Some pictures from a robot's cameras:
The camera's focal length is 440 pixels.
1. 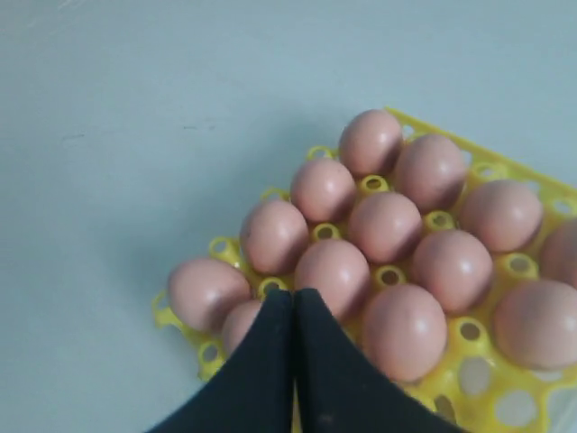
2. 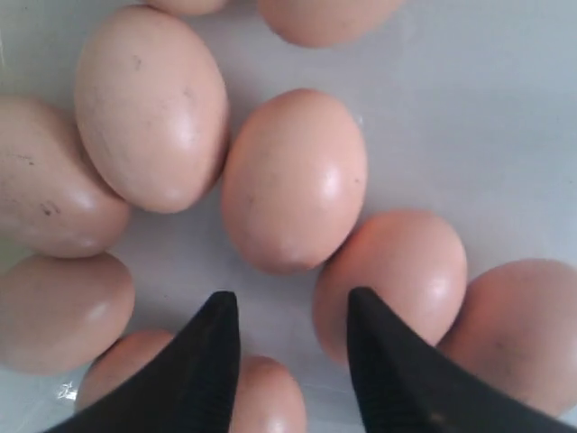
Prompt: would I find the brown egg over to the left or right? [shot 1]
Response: right

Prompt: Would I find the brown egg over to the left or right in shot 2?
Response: left

